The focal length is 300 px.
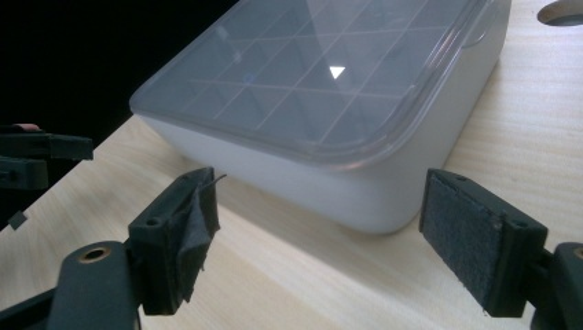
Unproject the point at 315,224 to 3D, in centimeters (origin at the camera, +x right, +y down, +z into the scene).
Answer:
(1.8, 4.5, 22.4)

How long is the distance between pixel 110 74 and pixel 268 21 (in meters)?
0.46

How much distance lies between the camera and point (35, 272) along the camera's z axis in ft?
1.07

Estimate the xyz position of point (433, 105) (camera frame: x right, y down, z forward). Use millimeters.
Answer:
(73, -30, 152)

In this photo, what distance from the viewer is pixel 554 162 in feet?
0.60

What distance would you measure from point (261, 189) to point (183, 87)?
14.5cm

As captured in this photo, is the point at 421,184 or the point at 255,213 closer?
the point at 421,184

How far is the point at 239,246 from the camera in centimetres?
23.9

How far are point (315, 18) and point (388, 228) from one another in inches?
9.15

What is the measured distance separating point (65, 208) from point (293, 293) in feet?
1.19

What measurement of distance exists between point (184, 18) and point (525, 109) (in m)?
0.68

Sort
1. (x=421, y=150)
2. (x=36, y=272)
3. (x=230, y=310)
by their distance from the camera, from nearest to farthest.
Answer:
(x=421, y=150) < (x=230, y=310) < (x=36, y=272)

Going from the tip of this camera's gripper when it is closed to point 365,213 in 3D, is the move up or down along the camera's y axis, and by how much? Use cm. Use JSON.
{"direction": "down", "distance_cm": 2.3}

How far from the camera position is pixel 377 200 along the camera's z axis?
0.541ft

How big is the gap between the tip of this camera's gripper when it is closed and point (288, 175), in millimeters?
81

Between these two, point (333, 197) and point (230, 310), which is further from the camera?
point (230, 310)

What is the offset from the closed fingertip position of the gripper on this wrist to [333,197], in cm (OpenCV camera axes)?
(1.7, 1.3, 6.9)

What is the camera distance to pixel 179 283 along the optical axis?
7.1 cm

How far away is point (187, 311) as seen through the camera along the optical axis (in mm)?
219

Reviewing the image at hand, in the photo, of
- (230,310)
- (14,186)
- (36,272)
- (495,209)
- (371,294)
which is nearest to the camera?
(495,209)

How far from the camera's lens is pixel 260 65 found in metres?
0.29

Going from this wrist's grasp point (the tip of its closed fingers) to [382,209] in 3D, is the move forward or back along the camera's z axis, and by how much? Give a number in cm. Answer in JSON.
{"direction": "forward", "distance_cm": 6.1}

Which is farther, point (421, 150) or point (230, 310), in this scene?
point (230, 310)

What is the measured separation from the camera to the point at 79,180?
43.4cm

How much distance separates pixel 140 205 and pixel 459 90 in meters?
0.32

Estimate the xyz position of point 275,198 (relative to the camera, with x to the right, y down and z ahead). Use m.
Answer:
(-0.013, 0.029, 0.257)

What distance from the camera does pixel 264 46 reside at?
0.32 m
